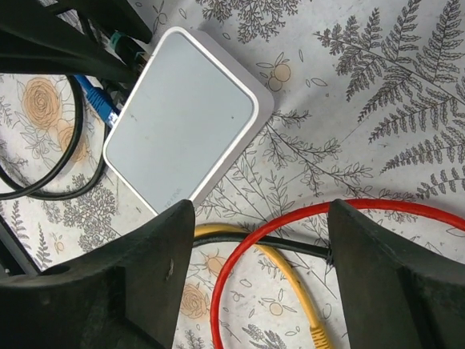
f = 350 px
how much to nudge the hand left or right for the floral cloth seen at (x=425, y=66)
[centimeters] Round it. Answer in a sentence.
The lateral shift required before the jaws line up with the floral cloth seen at (x=425, y=66) is 8 centimetres to the right.
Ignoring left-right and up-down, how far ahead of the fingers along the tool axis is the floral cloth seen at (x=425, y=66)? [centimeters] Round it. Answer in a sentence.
Along the tool axis, the floral cloth seen at (x=425, y=66) sits beyond the tool tip by 7 centimetres.
